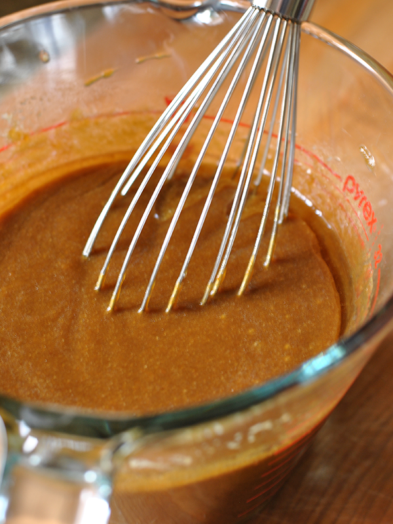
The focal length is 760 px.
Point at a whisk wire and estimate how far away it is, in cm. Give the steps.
Position in the image: (168, 172)
Opposite edges: (108, 308), (249, 28)
Size in pixels = sqrt((249 - 108)^2 + (308 - 28)^2) = 313 px
Real size ≈ 10.9 cm
Depth = focal length * real size / size in pixels = 760 * 10.9 / 313 = 26.5 cm
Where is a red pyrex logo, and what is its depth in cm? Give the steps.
Position in the image: (361, 201)
Opposite edges: (347, 176), (375, 228)
Size in pixels = sqrt((375 - 347)^2 + (228 - 176)^2) = 59 px
Real size ≈ 2.3 cm
Depth = focal length * real size / size in pixels = 760 * 2.3 / 59 = 29.6 cm
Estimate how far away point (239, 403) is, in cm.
18.1
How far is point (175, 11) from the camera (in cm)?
31.4
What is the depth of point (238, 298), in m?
0.276
